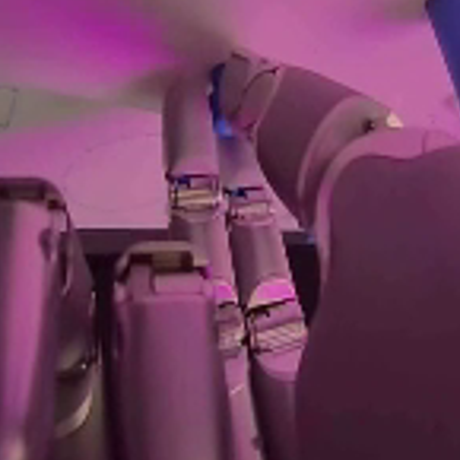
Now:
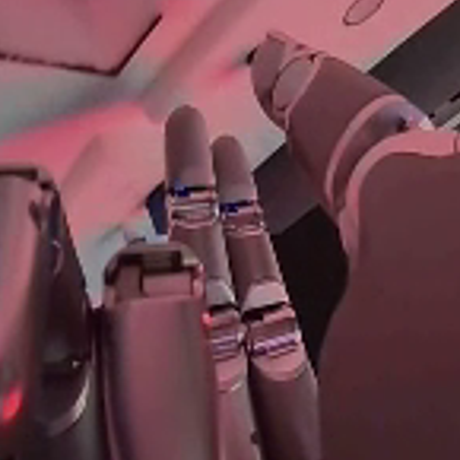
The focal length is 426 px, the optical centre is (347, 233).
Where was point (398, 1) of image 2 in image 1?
out of view
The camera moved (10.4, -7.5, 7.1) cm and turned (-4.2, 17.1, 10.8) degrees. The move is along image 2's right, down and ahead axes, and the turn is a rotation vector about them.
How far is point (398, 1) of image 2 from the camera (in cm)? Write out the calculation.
In image 1: out of view, so can't triangulate
Depth by eye: about 18.9 cm
